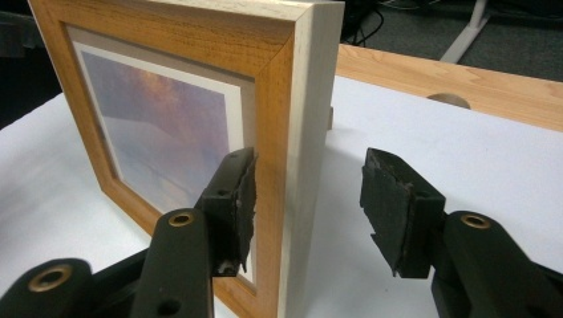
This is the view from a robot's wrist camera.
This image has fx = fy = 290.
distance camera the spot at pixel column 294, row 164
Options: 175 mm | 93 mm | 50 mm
93 mm
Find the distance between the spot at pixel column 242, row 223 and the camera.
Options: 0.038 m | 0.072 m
0.072 m
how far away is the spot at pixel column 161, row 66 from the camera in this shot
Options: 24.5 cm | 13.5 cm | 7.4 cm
13.5 cm
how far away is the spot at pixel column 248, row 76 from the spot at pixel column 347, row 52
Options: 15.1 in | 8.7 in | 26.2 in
15.1 in
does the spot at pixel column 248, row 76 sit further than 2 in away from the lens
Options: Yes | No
Yes
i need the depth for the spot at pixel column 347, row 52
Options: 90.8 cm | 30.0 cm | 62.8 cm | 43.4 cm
43.4 cm
